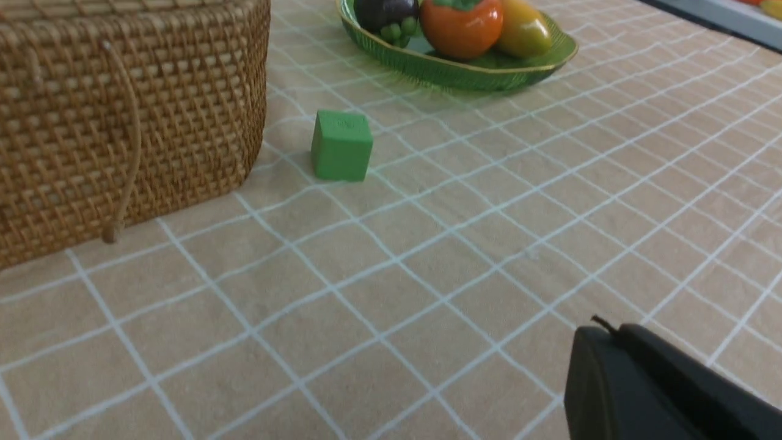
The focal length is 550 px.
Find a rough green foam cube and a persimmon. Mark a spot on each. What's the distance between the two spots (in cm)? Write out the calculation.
Rough green foam cube: at (340, 150), depth: about 36.2 cm
Persimmon: at (460, 22), depth: about 52.7 cm
Gap across the image: about 17.5 cm
Depth gap = 52.7 - 36.2 = 16.5 cm
Distance = sqrt(gap across the image^2 + depth gap^2) = sqrt(17.5^2 + 16.5^2) = 24.1 cm
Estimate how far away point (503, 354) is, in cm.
28.6
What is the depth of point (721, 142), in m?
0.534
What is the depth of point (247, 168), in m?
0.353
